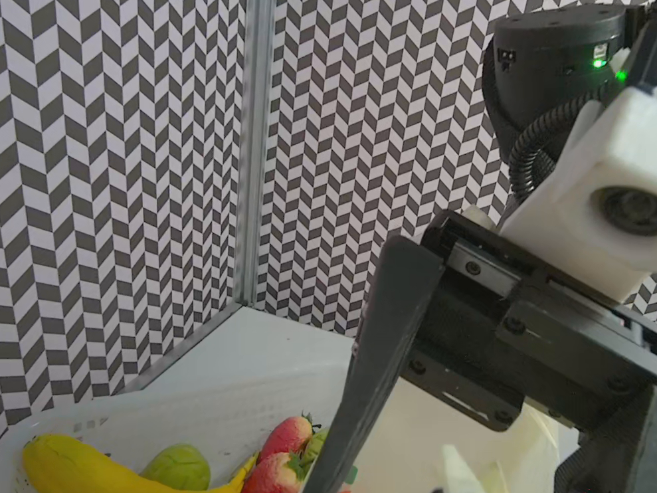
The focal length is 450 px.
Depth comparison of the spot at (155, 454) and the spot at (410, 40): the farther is the spot at (410, 40).
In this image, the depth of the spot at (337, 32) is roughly 74.6 centimeters.
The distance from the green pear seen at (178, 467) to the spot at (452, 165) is 55.3 centimeters.
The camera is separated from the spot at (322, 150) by 81.8 centimeters.
